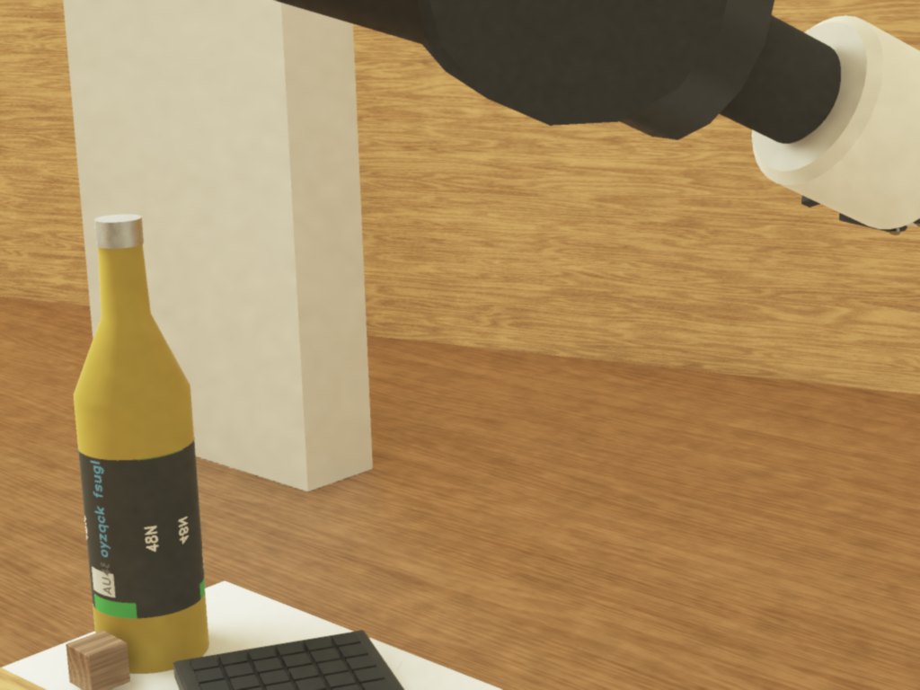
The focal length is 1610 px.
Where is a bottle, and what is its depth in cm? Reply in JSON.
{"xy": [139, 469], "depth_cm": 103.8}
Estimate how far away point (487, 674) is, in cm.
244.3
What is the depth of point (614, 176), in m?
4.05
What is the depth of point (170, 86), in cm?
329.8
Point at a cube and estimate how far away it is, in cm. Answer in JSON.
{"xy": [98, 662], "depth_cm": 104.1}
